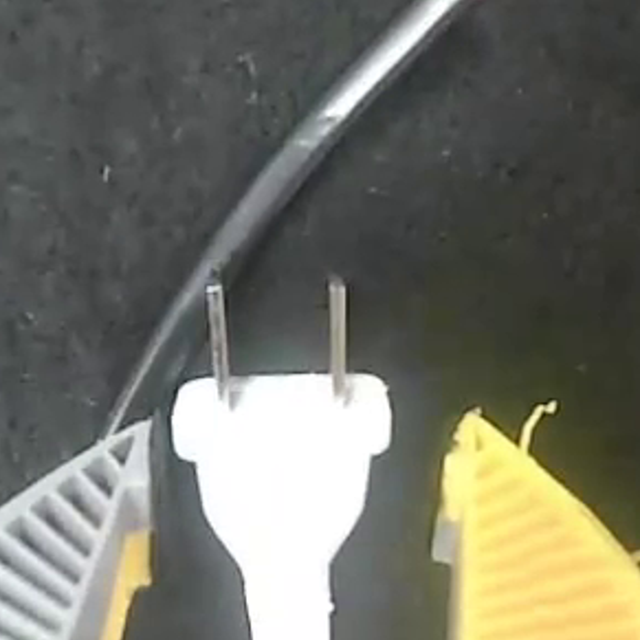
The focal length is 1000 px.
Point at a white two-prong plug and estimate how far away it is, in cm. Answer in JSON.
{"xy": [280, 447], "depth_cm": 11.3}
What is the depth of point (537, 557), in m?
0.101
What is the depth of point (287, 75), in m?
0.108
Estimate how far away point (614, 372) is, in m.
0.116
